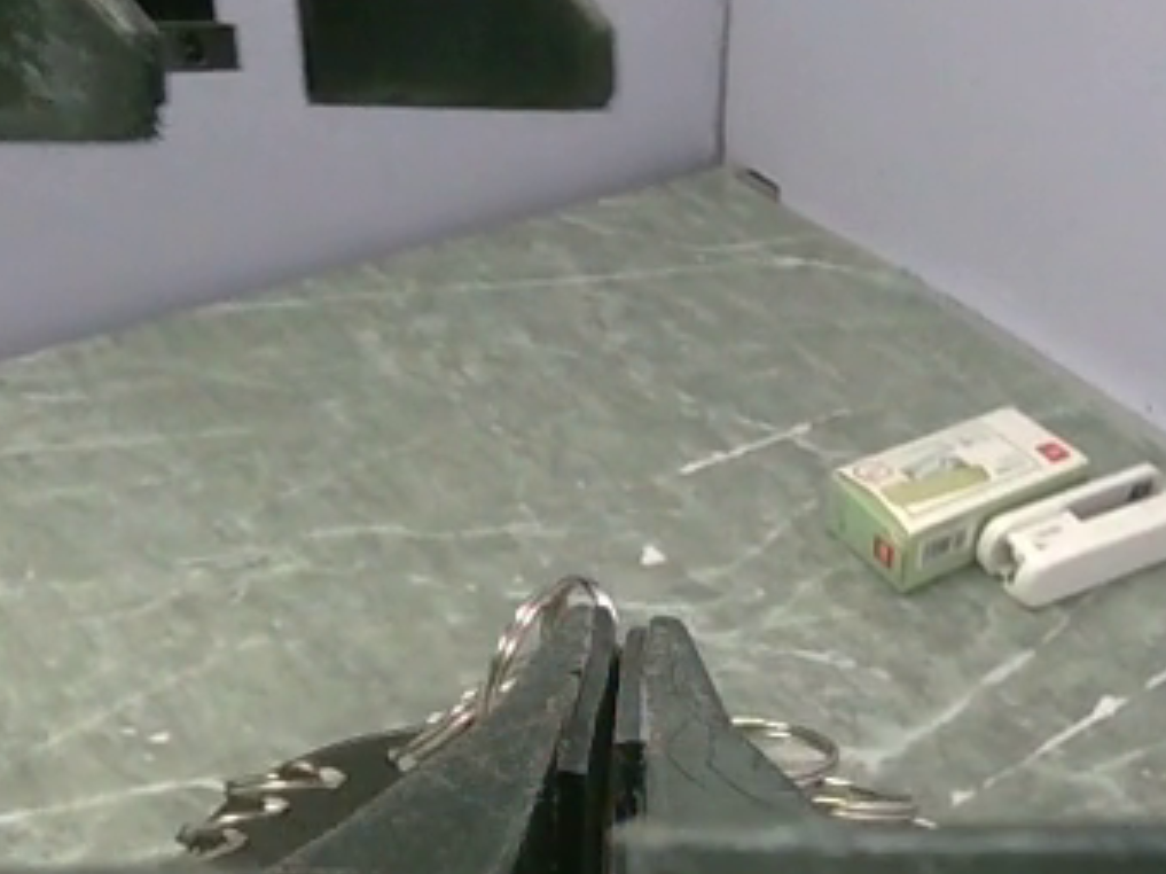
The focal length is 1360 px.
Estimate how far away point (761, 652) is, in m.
0.57
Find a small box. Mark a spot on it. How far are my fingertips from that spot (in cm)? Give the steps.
Where the fingertips would meet: pixel (651, 629), depth ~ 14.9 cm
Small box: pixel (909, 504), depth ~ 59.7 cm
Forward = object depth - fingertip depth = 59.7 - 14.9 = 44.8 cm
Right of the fingertips ~ 10.4 cm
Down from the fingertips ~ -0.4 cm
Straight-line distance = sqrt(forward**2 + right**2 + down**2) = sqrt(44.8**2 + 10.4**2 + (-0.4)**2) = 46.0 cm
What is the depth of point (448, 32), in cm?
23.1
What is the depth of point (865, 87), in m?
0.84
